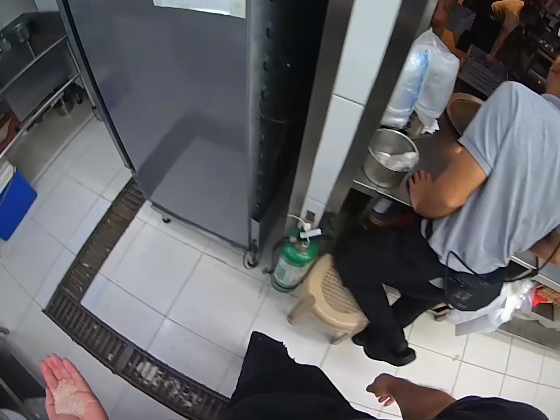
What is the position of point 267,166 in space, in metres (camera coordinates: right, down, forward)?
(-0.035, -0.128, 0.895)

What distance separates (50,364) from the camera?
32.5 cm

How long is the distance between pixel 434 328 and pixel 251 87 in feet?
5.351

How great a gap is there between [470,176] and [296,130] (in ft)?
1.472

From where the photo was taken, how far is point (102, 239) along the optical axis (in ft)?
5.376

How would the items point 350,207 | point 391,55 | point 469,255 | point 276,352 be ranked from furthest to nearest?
1. point 350,207
2. point 276,352
3. point 469,255
4. point 391,55

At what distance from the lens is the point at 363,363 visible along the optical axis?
4.805 ft

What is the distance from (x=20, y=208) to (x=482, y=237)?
2.418 m

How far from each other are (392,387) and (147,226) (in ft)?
4.838

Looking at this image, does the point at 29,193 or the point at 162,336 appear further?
the point at 29,193

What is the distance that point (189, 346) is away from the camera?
140.4cm

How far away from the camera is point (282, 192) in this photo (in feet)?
3.498

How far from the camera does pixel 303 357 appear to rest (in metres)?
1.365

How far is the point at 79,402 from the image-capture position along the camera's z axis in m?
0.327

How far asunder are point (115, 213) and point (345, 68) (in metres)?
1.664

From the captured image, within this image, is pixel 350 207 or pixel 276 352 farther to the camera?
pixel 350 207

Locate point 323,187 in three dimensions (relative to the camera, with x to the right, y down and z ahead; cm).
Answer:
(12.2, -6.2, 85.7)

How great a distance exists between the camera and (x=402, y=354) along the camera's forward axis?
963mm

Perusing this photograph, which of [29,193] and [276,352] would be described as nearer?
[276,352]

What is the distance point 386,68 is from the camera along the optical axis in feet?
1.603

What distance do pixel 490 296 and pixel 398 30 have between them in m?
0.700

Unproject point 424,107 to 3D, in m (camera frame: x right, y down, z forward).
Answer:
(0.456, -0.321, 0.856)

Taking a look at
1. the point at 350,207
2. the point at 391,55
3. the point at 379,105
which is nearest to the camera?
the point at 391,55
